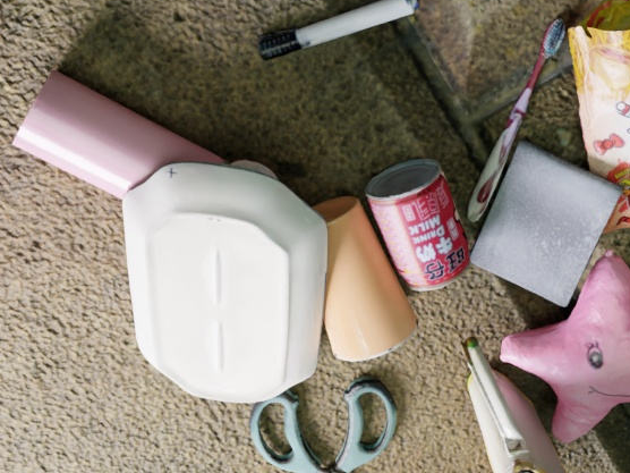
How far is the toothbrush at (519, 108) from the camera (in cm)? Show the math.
Edges: (563, 19), (470, 221)
Real span across the line of sight ≈ 18.5 cm
Span in the image = √((563 - 470)² + (221 - 19)²) = 222 px
Focal length ≈ 1040 px
Distance from the camera = focal length · real span / span in the image = 1040 · 18.5 / 222 = 86.7 cm
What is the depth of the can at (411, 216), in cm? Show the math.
Edges: (397, 164), (443, 287)
Real span across the line of sight ≈ 11.0 cm
Span in the image = √((443 - 397)² + (287 - 164)²) = 131 px
Distance from the camera = focal length · real span / span in the image = 1040 · 11.0 / 131 = 87.3 cm
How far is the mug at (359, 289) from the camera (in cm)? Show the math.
Edges: (319, 203), (385, 355)
Real span across the line of sight ≈ 13.9 cm
Span in the image = √((385 - 319)² + (355 - 203)²) = 166 px
Distance from the camera = focal length · real span / span in the image = 1040 · 13.9 / 166 = 87.1 cm
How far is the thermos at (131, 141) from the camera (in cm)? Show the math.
Edges: (50, 72), (223, 163)
Real span across the line of sight ≈ 15.2 cm
Span in the image = √((223 - 50)² + (163 - 72)²) = 195 px
Distance from the camera = focal length · real span / span in the image = 1040 · 15.2 / 195 = 81.1 cm
